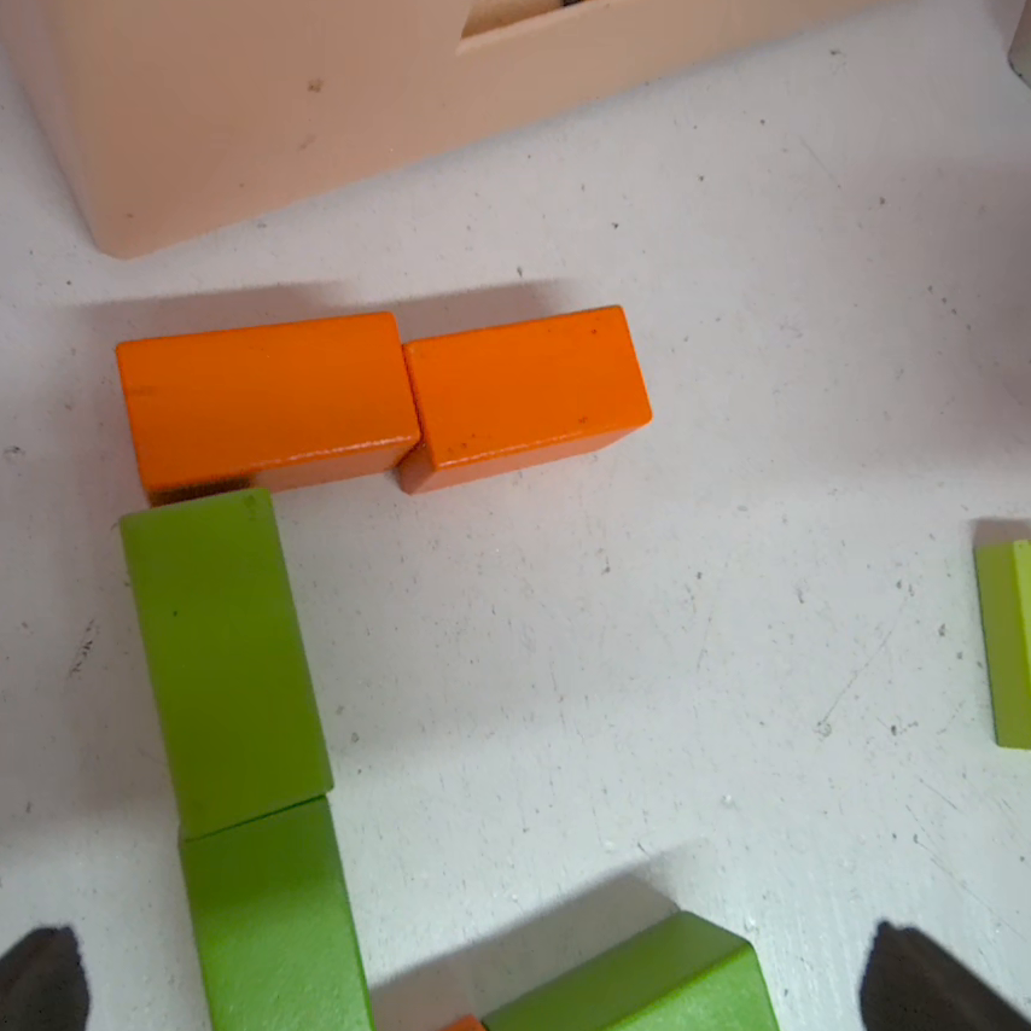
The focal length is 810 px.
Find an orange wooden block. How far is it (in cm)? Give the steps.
Position in the image: (280, 406)
Edge pixels: (130, 424), (411, 392)
Apparent span = √((411 - 130)² + (424 - 392)²) = 283 px
Real span ≈ 5.7 cm
Depth = focal length · real span / apparent span = 810 · 5.7 / 283 = 16.3 cm
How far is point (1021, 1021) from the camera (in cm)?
7.6
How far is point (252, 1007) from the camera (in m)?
0.15
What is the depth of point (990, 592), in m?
0.25
